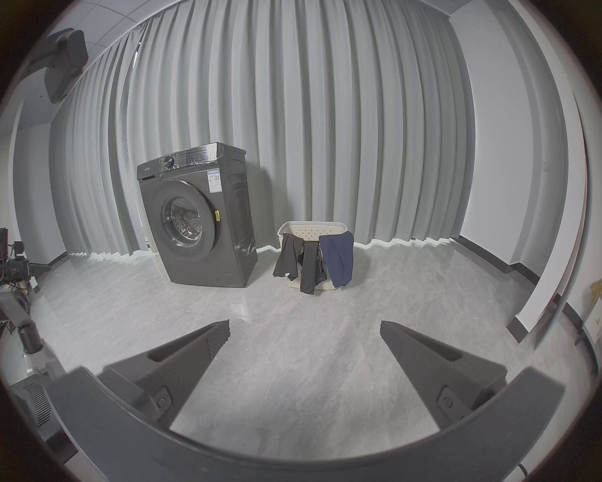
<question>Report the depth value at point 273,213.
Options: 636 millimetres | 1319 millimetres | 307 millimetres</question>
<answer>1319 millimetres</answer>
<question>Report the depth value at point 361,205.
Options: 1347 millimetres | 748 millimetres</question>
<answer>1347 millimetres</answer>
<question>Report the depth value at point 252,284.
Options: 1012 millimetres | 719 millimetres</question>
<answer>1012 millimetres</answer>
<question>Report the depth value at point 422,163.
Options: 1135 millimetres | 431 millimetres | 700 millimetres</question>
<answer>1135 millimetres</answer>
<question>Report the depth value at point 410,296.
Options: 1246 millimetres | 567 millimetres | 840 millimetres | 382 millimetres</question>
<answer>840 millimetres</answer>
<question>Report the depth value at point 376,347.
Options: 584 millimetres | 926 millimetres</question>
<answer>584 millimetres</answer>
